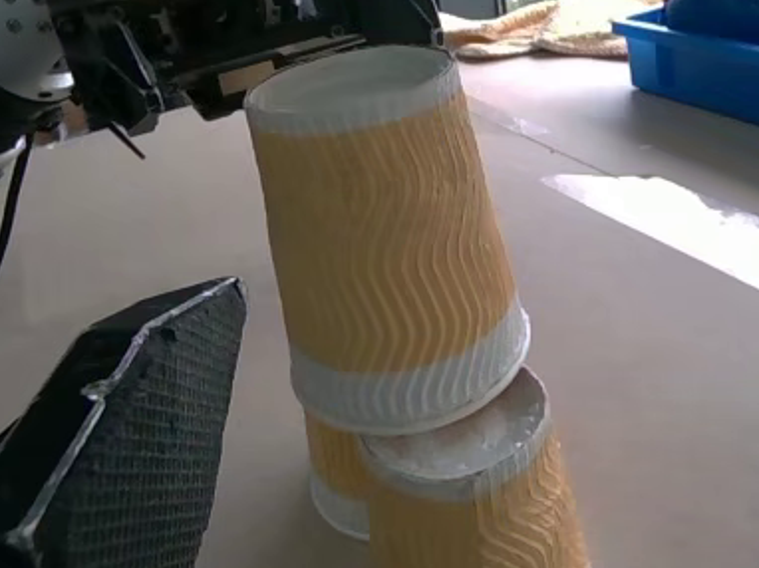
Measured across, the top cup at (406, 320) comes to 5.5 centimetres.
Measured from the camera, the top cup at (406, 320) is 18.4 centimetres away.
